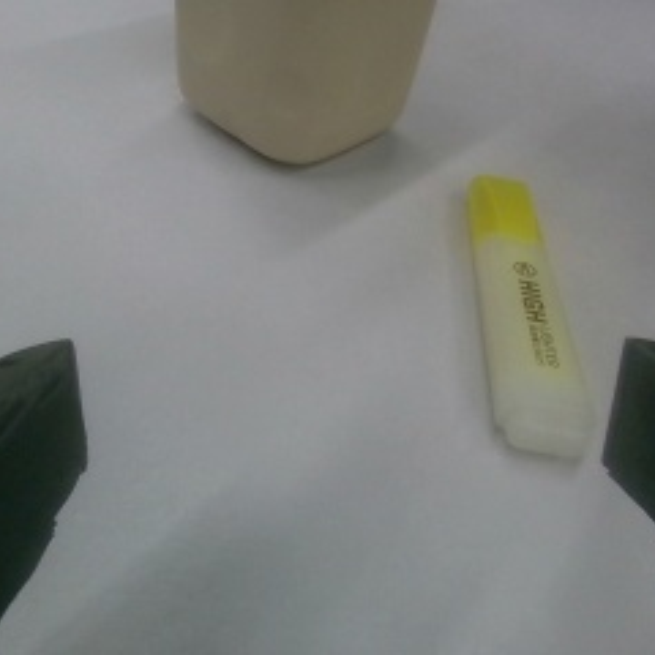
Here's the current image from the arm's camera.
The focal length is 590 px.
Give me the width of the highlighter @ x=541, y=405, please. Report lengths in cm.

2.4 centimetres.

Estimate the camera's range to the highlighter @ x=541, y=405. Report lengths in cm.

15.4 centimetres.

